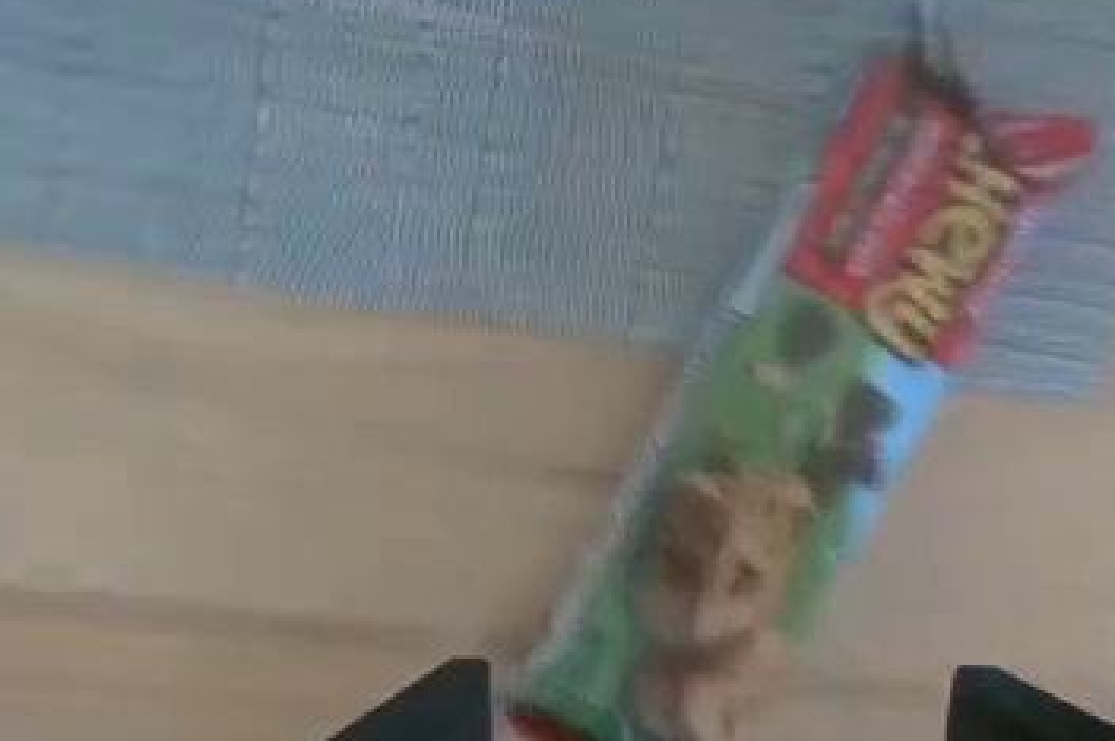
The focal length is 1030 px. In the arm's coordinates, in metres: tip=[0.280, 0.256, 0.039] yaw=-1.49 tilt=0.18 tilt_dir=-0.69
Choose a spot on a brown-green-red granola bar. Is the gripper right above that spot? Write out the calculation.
Brown-green-red granola bar: pixel (764, 543)
Spot straight below the gripper: (674, 595)
Error right in the image ≈ 0.013 m
Error up in the image ≈ 0.007 m
Image right, in the arm's axes = (cos(yaw), sin(yaw)) = (cos(-1.49), sin(-1.49)) = (0.081, -0.997)
Image up, in the arm's axes = (-sin(yaw), cos(yaw)) = (0.997, 0.081)
Move = error right * image right + error up * image up = 0.013 * (0.081, -0.997) + 0.007 * (0.997, 0.081) = (0.008, -0.012) m
New position = tip + move = (0.280, 0.256) + (0.008, -0.012) = (0.288, 0.244) m
Length of the move = sqrt(0.008^2 + (-0.012)^2) = 0.014 m
Lined up (within 0.02 m)? 0.014 < 0.02, so yes
